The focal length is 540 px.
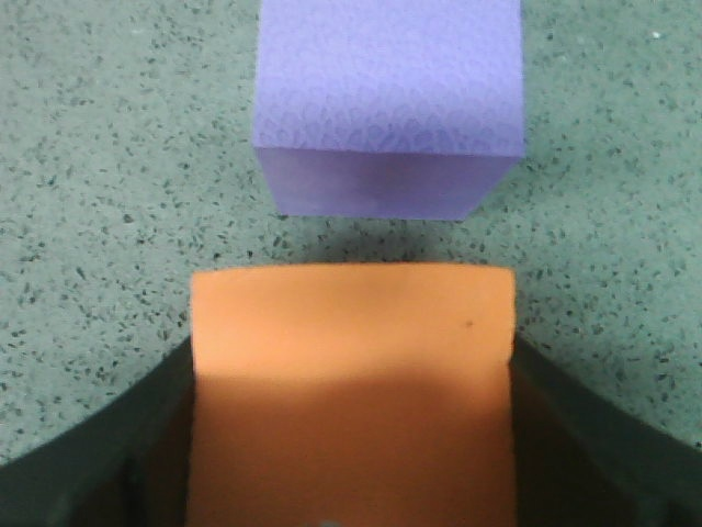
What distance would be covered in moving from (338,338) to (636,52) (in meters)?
0.162

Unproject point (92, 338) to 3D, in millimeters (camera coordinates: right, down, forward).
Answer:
(-79, 30, 165)

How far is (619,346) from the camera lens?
0.168m

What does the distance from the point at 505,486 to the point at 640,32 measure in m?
0.168

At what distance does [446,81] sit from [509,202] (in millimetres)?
68

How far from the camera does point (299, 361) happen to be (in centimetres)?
9.5

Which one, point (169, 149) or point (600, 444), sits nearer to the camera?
point (600, 444)

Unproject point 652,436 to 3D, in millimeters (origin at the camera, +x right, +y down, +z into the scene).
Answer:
(42, 27, 75)

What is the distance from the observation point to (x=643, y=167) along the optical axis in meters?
0.181

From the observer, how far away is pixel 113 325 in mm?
166

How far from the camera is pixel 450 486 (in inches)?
3.72

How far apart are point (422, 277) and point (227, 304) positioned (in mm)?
35

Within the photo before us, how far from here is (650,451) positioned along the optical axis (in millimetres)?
72

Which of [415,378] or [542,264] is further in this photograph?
[542,264]

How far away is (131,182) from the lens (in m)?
0.176

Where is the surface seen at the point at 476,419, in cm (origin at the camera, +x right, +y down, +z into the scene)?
(2.2, 3.2, 9.7)

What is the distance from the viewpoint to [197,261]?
0.560ft

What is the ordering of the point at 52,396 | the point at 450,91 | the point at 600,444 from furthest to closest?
1. the point at 52,396
2. the point at 450,91
3. the point at 600,444

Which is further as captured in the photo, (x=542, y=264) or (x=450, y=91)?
(x=542, y=264)

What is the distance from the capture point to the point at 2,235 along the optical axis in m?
0.171

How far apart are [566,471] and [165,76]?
6.59 inches

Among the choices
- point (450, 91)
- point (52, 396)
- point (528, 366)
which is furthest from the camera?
point (52, 396)

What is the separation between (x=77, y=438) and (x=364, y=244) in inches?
4.35
